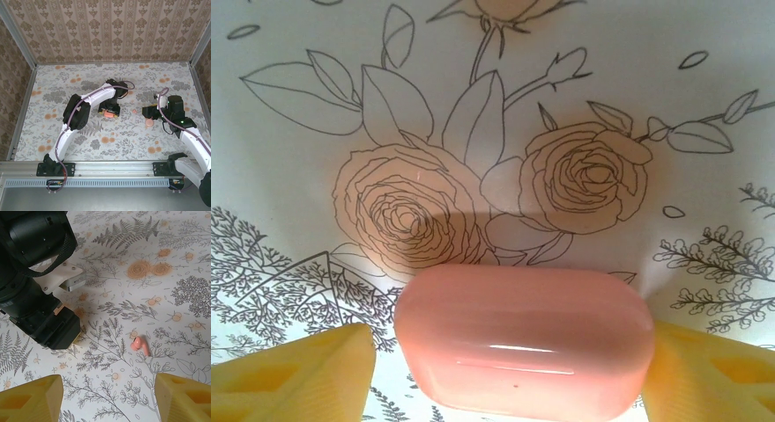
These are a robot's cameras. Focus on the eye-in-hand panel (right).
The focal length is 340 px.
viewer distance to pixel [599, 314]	7.0 centimetres.
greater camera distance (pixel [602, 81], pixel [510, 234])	Pixel [510, 234].
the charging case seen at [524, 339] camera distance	7.0 centimetres.
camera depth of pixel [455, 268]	8.1 centimetres.
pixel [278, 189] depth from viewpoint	8.5 centimetres.
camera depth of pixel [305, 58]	6.6 centimetres.
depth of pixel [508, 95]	6.4 centimetres.
